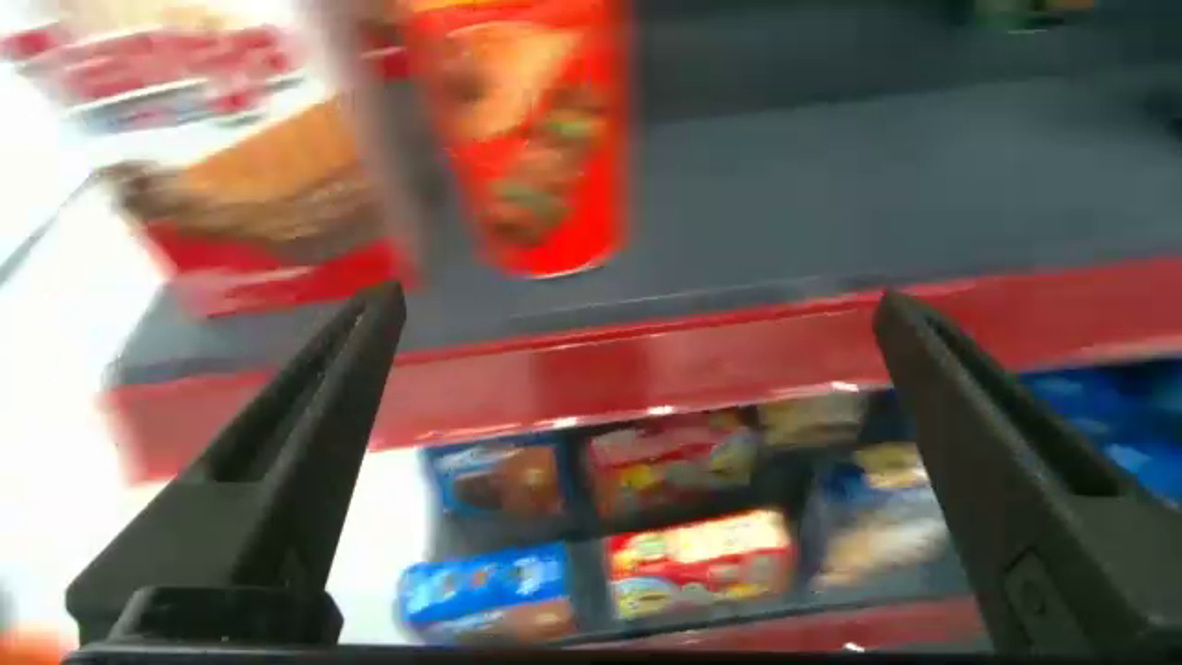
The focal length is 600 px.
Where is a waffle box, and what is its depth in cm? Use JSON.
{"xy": [194, 84], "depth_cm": 18.0}
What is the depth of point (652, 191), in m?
0.280
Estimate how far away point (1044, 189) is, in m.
0.263
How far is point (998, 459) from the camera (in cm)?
8.6
